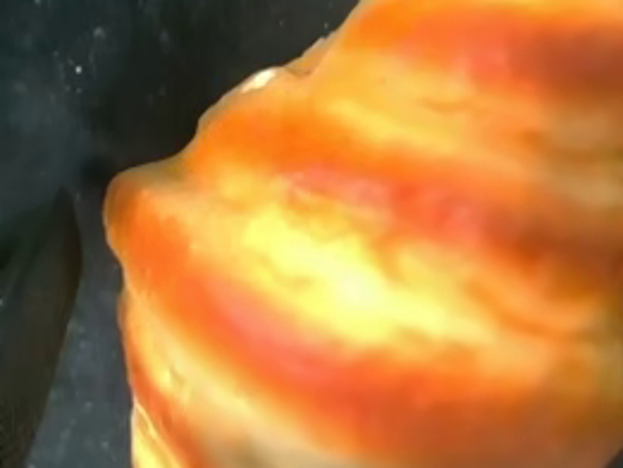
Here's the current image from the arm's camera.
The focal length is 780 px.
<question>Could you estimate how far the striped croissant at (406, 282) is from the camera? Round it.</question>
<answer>It's roughly 0.09 m from the lens.</answer>
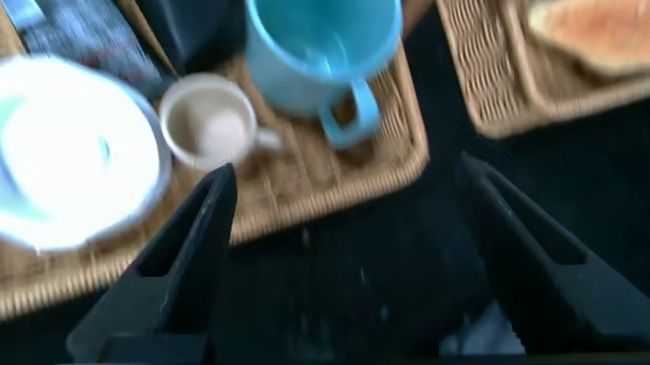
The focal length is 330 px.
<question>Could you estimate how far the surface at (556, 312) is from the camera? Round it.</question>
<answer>It's roughly 0.07 m from the lens.</answer>
